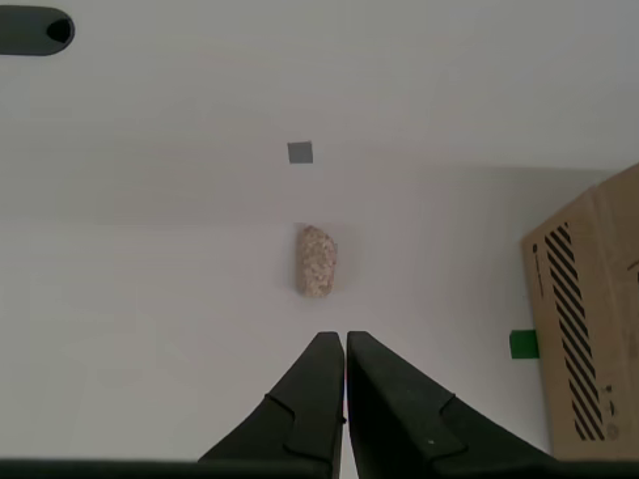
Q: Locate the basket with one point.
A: not in frame
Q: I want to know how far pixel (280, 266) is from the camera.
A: approximately 0.444 m
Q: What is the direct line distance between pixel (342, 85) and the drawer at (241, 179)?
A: not in this picture
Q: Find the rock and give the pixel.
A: (314, 262)
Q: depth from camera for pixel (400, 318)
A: approximately 0.440 m
